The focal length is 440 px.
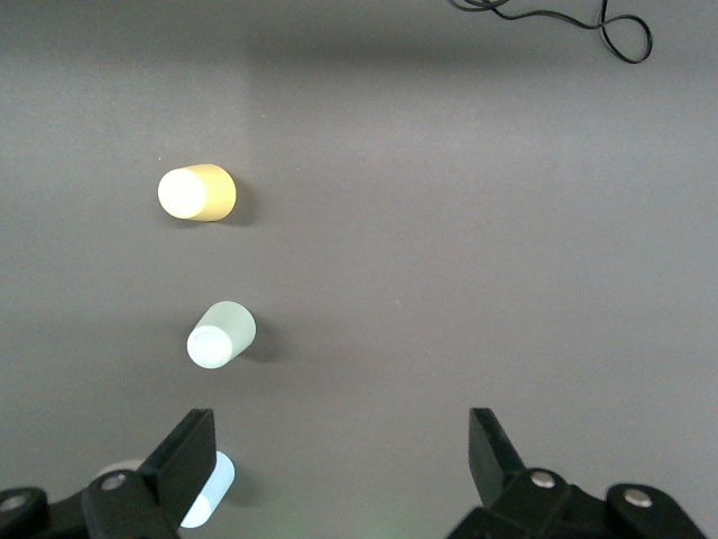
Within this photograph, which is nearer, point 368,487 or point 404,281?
point 404,281

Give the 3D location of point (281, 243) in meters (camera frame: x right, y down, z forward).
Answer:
(-0.111, -0.038, 0.595)

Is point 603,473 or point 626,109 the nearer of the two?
point 626,109

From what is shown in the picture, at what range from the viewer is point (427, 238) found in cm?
59.6

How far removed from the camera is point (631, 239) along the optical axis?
599 mm

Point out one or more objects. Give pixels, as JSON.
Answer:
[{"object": "blue cup", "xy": [209, 491]}]

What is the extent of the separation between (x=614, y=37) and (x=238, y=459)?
78.4 centimetres

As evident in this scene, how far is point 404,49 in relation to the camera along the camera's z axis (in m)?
0.550

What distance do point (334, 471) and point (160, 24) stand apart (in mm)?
662

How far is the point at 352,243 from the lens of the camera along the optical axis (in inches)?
23.45

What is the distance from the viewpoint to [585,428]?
2.142ft

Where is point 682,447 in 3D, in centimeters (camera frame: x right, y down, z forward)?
(49.3, 27.1, 66.1)

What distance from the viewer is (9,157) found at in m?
0.568

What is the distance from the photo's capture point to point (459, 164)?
22.73 inches

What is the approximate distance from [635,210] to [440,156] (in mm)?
281

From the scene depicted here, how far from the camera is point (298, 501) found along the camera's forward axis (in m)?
0.670

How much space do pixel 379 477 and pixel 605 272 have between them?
450 millimetres

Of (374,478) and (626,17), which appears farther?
(374,478)
